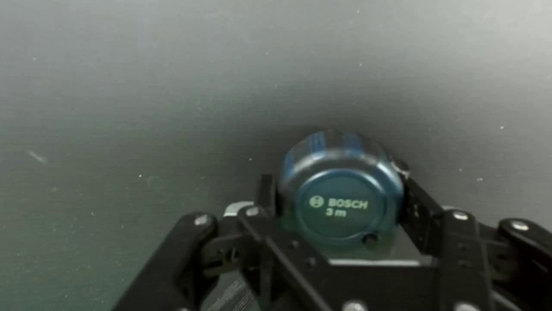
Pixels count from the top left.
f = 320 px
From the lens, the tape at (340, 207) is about 0.142 m away.
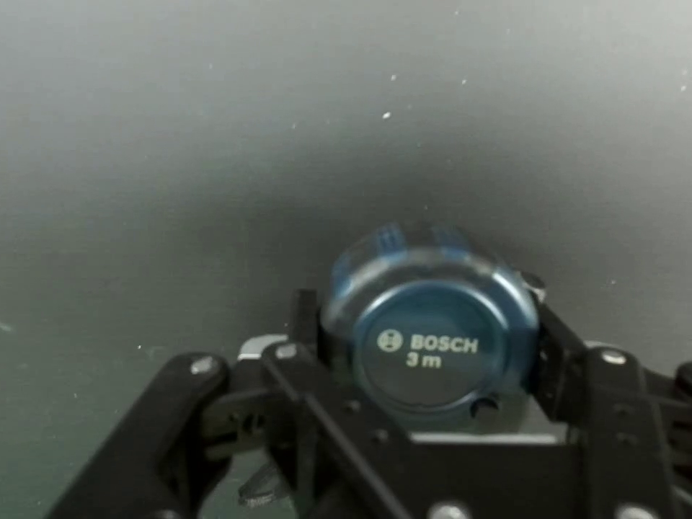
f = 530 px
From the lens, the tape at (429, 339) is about 0.140 m away.
